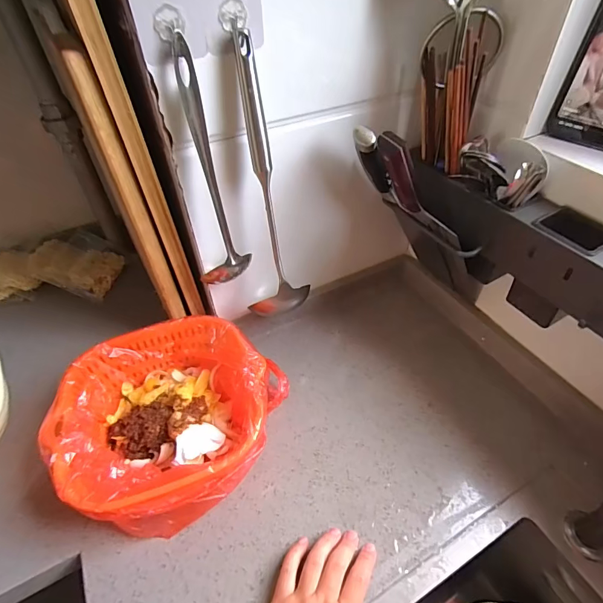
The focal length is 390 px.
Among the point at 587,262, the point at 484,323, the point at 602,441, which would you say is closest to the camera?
the point at 587,262

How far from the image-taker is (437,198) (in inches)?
19.07

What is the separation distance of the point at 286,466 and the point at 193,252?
300 mm

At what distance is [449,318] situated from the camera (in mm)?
618

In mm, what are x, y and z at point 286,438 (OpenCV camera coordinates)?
(-19, 178, 504)

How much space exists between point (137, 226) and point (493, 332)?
515mm

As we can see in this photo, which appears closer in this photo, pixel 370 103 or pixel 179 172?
pixel 179 172

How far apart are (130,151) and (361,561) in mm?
481

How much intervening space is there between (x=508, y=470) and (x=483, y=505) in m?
0.053

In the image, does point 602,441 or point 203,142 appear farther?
point 602,441

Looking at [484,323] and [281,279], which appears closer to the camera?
[281,279]

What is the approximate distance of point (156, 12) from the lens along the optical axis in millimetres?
325

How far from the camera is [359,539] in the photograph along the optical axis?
1.367 ft

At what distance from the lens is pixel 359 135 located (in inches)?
17.11

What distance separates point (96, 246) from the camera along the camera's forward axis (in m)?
0.756

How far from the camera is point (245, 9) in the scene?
0.351 m

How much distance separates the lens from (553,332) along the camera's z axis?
526 mm

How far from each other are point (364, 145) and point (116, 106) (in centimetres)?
25.8

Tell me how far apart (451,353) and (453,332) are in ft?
0.132

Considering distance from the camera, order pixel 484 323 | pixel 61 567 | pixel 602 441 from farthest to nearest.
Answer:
pixel 484 323 > pixel 602 441 > pixel 61 567

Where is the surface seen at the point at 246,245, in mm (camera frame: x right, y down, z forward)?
(-72, -74, 514)

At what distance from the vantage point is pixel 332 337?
0.629m

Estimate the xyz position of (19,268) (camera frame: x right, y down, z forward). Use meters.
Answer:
(-0.524, -0.061, 0.722)
